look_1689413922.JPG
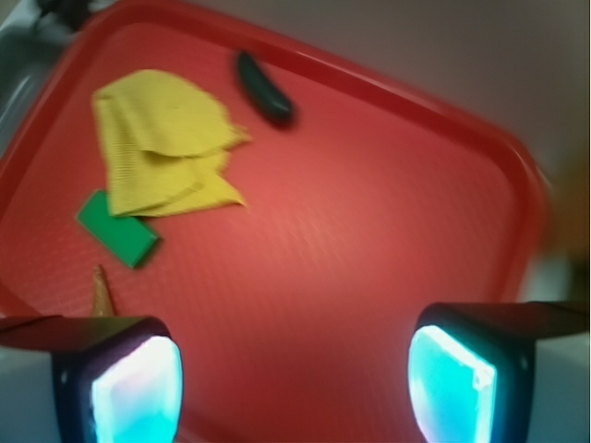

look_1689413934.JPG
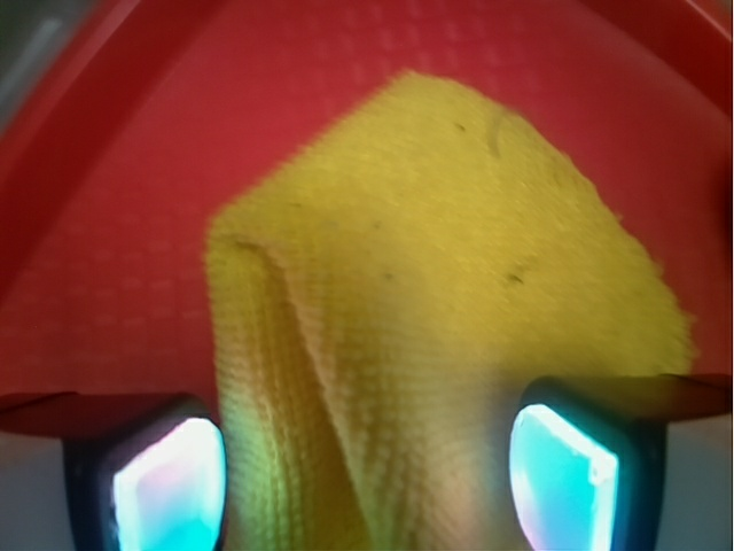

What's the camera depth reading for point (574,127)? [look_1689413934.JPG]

Around 0.098m.

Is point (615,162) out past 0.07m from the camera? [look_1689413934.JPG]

yes

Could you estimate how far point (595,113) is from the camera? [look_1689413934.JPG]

0.097m or so.

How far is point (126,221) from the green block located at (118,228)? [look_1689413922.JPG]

0.007m

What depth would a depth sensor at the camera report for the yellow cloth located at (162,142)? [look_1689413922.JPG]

That's 0.232m.

